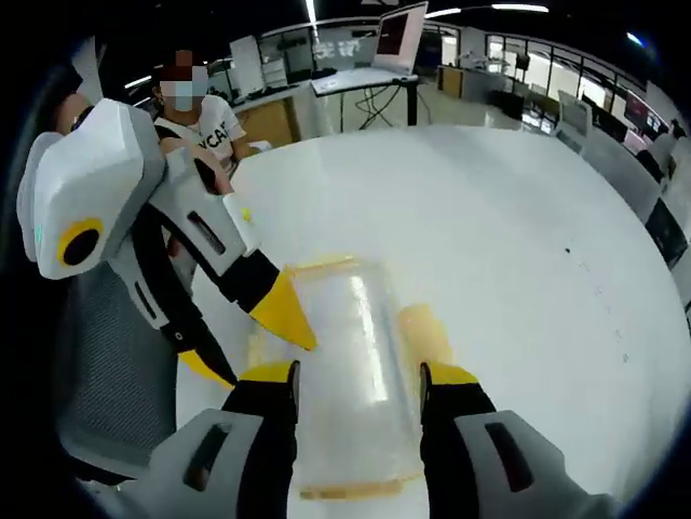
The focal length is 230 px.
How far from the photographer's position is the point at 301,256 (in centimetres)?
29.1

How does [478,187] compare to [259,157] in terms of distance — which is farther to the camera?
[259,157]

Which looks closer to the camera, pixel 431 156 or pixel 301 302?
pixel 301 302

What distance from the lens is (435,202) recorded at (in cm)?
33.0

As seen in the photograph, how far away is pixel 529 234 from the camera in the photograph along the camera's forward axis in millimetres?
274

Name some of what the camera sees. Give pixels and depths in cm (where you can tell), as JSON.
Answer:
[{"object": "latch", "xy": [423, 329], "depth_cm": 21.4}, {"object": "seated person", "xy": [200, 119], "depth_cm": 53.4}, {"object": "container", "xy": [346, 357], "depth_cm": 20.8}, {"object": "laptop", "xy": [394, 32]}, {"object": "grey mesh chair", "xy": [107, 368]}]

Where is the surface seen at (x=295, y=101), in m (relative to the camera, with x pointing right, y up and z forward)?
(-0.522, 1.442, 1.615)

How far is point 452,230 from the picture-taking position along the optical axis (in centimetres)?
29.2

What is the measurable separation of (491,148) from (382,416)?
1.996 feet

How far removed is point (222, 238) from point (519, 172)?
0.55m

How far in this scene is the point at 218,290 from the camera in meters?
0.27

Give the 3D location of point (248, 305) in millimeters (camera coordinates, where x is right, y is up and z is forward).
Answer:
(-53, -21, 106)

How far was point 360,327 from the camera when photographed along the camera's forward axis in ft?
0.74

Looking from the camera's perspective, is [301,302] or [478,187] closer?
[301,302]

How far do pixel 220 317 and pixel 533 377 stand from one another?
1.210ft

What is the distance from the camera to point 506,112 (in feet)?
9.46

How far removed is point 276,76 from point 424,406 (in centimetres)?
547.5

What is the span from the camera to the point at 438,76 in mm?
3401
